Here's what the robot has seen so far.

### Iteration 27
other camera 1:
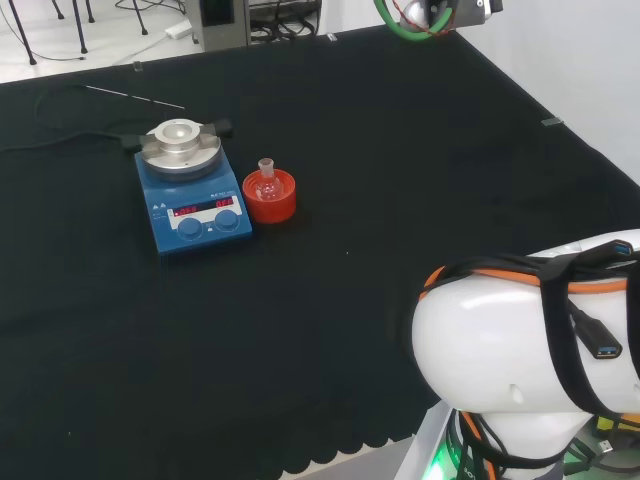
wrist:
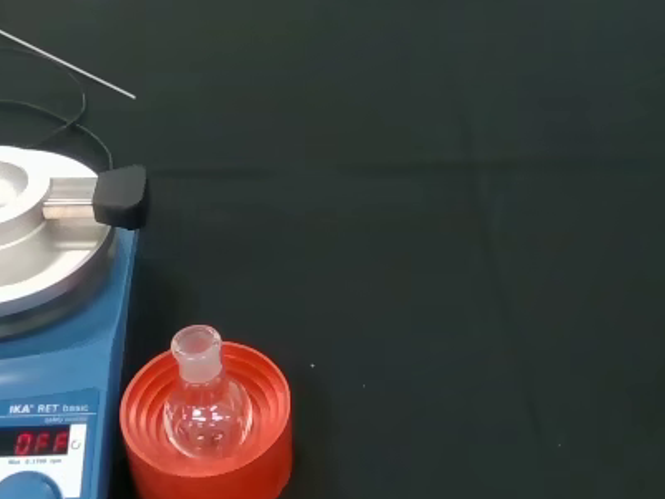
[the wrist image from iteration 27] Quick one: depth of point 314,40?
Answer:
944mm

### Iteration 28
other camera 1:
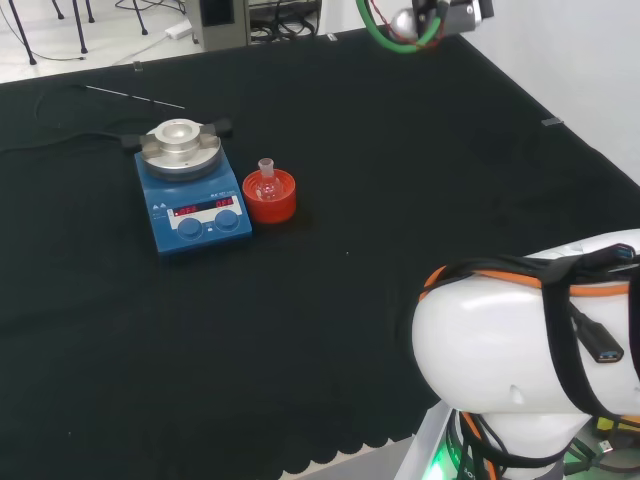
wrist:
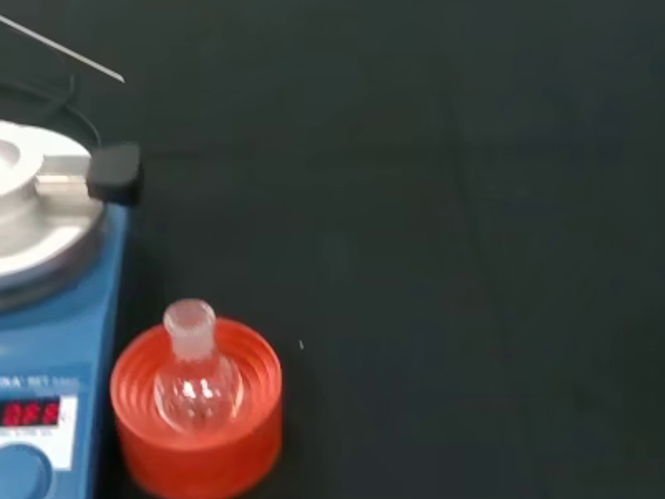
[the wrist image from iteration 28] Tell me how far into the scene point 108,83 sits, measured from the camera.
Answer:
861mm
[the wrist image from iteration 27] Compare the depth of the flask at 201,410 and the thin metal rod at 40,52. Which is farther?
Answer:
the thin metal rod
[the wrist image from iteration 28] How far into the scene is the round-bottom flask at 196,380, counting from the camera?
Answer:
554mm
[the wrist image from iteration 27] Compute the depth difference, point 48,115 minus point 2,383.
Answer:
289mm
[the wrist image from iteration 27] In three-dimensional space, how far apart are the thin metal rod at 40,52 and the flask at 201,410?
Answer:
495mm
